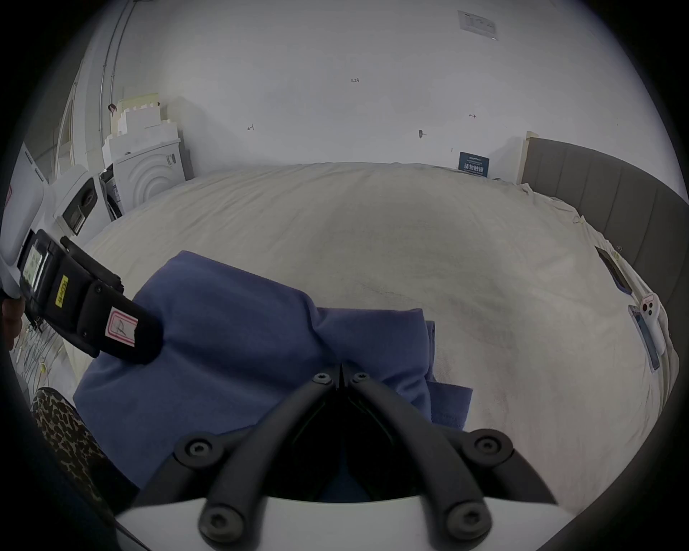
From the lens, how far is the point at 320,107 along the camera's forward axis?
0.84 m

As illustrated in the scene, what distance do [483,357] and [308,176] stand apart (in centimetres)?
61.1

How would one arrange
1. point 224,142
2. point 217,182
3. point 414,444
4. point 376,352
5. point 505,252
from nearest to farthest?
point 414,444
point 376,352
point 505,252
point 217,182
point 224,142

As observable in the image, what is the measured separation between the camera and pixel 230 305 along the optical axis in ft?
0.44

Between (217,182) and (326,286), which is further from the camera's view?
(217,182)

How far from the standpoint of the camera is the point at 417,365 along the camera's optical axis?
0.367 ft

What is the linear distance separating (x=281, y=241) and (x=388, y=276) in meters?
0.14

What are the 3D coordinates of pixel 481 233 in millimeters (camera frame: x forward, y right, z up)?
(271, 215, 68)

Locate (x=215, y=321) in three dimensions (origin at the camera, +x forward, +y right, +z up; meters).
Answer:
(0.129, -0.095, -0.034)

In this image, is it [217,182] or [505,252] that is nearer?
[505,252]

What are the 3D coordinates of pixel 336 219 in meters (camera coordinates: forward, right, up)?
(0.302, -0.012, 0.087)

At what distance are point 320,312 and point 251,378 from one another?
67 mm

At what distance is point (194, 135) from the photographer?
99.3 centimetres

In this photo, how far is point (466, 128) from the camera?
746 mm

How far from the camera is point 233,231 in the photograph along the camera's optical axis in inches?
11.20

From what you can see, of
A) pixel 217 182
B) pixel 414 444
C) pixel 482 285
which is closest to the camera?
pixel 414 444

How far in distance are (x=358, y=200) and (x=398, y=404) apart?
0.36 metres

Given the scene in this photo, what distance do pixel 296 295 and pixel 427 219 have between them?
0.25 meters

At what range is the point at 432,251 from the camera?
0.23 metres

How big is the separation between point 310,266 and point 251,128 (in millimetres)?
1280

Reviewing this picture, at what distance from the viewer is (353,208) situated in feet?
1.09

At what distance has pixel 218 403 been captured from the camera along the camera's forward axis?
0.329 feet

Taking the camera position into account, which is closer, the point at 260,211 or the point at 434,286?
the point at 434,286
